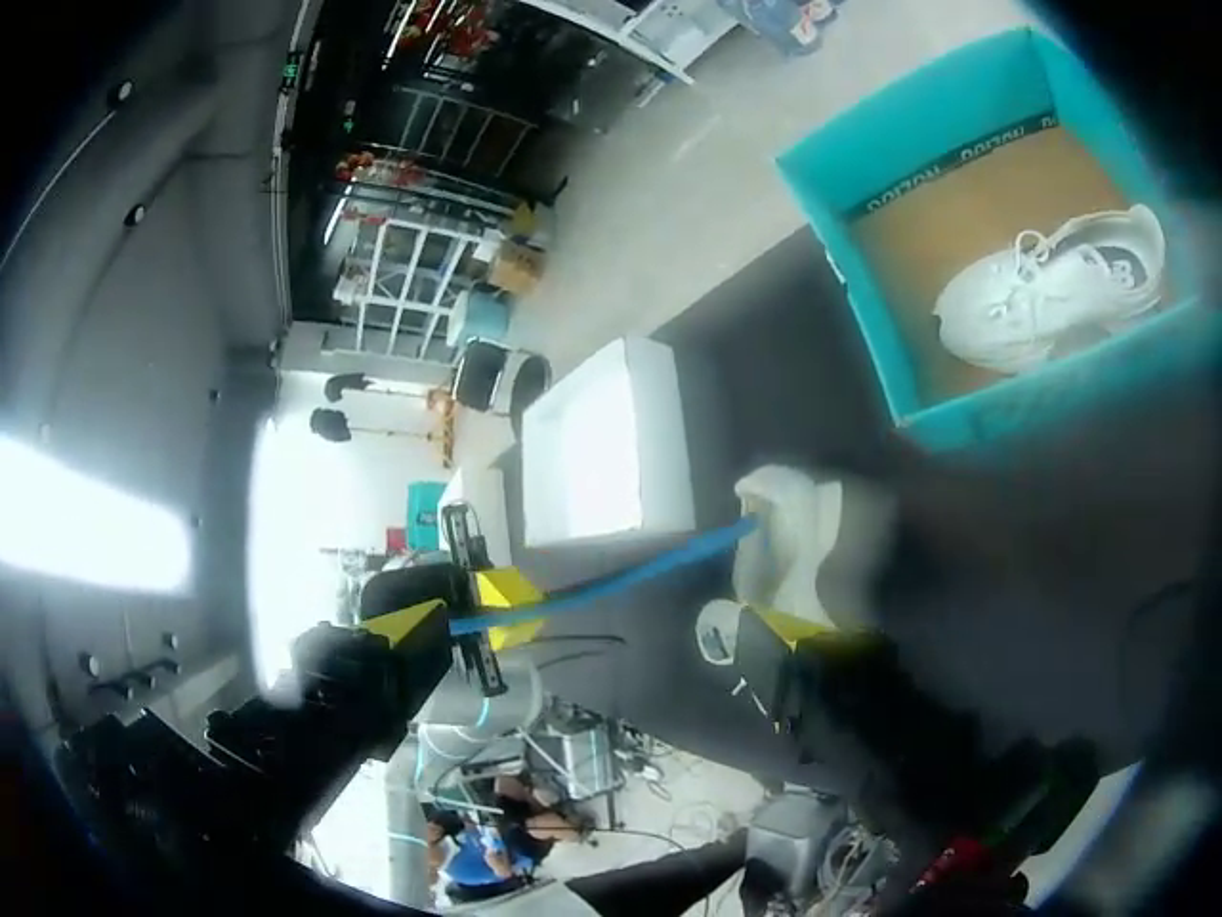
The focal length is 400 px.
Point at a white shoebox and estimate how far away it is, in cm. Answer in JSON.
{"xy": [604, 440], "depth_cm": 59.9}
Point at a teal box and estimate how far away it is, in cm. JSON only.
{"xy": [842, 163], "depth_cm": 26.4}
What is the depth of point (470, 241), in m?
3.029
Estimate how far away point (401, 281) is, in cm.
355.4
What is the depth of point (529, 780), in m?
2.343
